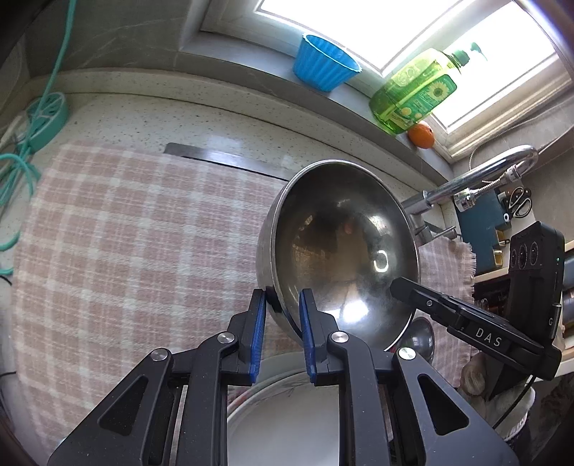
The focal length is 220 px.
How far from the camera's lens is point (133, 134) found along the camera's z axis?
229mm

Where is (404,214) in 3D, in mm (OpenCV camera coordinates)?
(108, -21, 175)

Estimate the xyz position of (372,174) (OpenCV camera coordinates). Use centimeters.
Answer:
(7.3, -5.2, 16.5)

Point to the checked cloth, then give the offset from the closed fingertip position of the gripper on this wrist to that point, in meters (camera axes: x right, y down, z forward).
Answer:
(136, 233), offset (-0.139, -0.039, 0.046)

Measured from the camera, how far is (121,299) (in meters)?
0.154

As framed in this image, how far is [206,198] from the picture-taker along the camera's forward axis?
0.221 metres

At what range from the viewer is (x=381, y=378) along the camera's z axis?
0.066 metres

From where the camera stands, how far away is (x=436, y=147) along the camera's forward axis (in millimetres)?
497

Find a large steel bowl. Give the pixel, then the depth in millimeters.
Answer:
[344, 251], 178 millimeters

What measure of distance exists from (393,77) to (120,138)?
471 millimetres

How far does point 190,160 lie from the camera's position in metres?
0.231

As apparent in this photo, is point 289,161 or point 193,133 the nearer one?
point 193,133

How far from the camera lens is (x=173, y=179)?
0.692 feet

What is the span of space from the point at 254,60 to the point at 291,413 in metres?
0.460

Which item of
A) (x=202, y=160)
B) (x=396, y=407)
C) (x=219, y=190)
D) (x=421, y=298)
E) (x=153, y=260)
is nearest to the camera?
(x=396, y=407)

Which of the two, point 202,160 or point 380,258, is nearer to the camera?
point 380,258

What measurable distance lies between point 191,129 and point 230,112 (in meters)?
0.078

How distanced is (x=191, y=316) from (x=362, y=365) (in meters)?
0.164

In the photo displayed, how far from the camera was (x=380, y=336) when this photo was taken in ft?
0.483
